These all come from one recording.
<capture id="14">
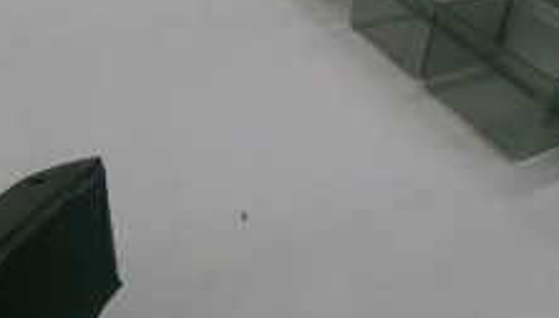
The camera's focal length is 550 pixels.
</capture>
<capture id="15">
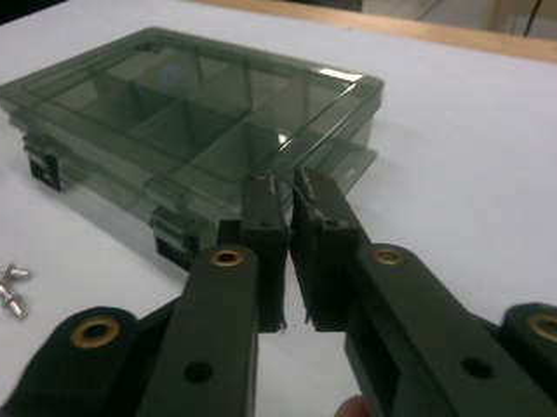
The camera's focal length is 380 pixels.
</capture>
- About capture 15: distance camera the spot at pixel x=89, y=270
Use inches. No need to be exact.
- 7 in
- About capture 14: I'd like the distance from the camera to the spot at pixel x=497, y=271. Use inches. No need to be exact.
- 7 in
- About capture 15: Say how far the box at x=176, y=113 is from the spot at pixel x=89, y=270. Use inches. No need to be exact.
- 4 in
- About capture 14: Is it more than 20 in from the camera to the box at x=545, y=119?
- no
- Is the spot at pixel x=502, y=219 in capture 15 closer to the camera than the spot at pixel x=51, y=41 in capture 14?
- yes
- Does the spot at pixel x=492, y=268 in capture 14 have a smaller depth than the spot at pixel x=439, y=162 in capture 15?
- yes
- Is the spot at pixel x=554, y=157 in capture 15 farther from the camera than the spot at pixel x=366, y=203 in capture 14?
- yes
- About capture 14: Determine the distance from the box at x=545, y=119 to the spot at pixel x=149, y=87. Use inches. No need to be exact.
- 6 in
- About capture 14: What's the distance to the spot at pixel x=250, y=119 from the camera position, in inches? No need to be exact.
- 9 in
